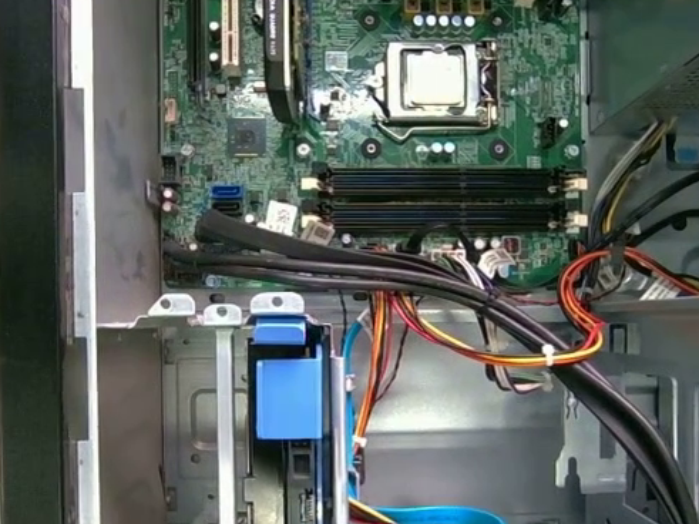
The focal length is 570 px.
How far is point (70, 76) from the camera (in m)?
0.170
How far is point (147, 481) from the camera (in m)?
0.289
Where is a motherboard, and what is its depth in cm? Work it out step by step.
Location: (340, 113)
Opposite edges: (163, 126), (581, 134)
Apparent span = sqrt((581 - 163)^2 + (134 - 126)^2) = 418 px
Physical span: about 24.2 cm
Depth = focal length * physical span / apparent span = 570 * 24.2 / 418 = 33.0 cm
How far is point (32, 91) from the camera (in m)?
0.164
